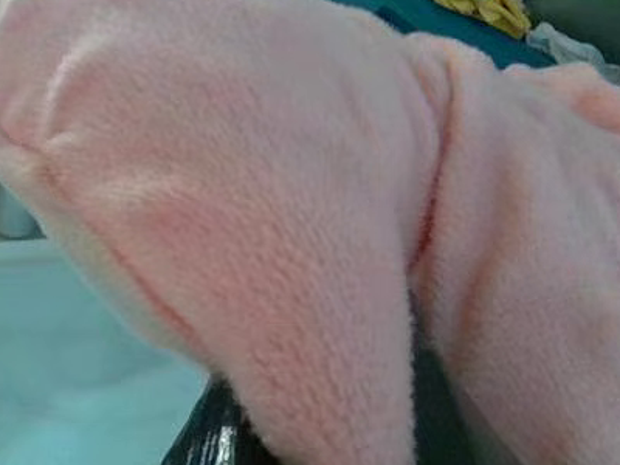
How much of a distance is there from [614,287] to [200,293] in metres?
0.07

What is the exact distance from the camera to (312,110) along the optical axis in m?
0.08

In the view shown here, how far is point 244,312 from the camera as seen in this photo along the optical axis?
0.06 metres

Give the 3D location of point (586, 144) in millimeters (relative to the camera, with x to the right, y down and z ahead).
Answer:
(53, -17, 124)

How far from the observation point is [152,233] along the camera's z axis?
68 millimetres

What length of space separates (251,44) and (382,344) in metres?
0.04

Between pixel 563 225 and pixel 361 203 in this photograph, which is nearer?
pixel 361 203

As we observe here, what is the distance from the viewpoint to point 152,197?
69mm

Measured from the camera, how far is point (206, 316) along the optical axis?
6.3 cm

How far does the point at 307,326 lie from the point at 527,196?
5.8 cm

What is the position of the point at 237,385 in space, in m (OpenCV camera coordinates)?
(-0.007, 0.015, 0.062)

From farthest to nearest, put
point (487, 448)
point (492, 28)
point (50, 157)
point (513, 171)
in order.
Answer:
point (492, 28)
point (513, 171)
point (50, 157)
point (487, 448)

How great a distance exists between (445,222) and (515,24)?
0.98 metres

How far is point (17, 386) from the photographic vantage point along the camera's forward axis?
0.38 meters

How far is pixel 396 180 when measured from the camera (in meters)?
0.09

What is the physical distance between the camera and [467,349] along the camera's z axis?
0.298ft

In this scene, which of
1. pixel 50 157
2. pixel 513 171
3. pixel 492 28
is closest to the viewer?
pixel 50 157

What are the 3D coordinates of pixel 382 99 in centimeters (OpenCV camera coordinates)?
(1.1, -2.0, 9.8)

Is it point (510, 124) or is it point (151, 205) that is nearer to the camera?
point (151, 205)

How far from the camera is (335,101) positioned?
85mm

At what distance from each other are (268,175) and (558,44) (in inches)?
44.52

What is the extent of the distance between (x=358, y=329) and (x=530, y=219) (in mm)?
51

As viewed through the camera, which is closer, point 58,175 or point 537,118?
point 58,175
